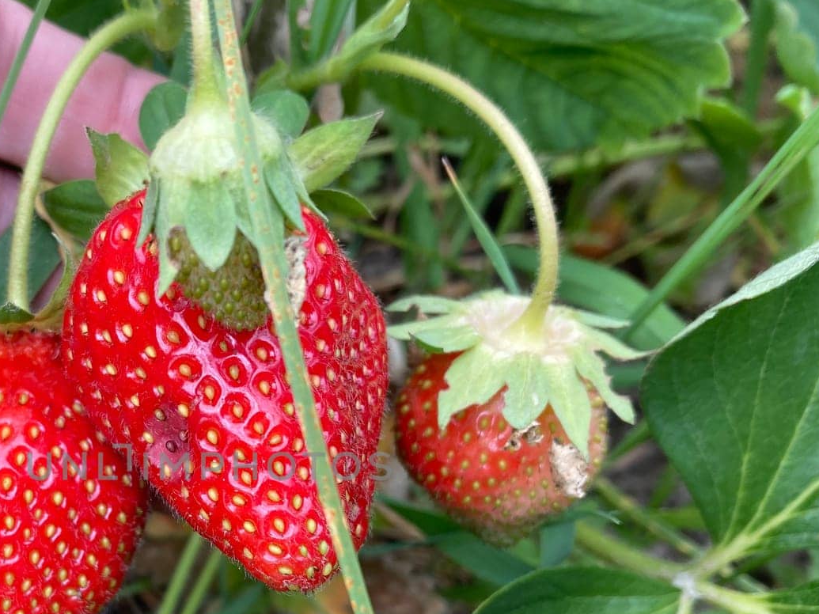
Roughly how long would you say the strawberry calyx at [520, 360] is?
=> around 3.1 cm
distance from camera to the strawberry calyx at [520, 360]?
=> around 16.5 cm
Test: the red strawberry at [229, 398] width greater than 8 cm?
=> no
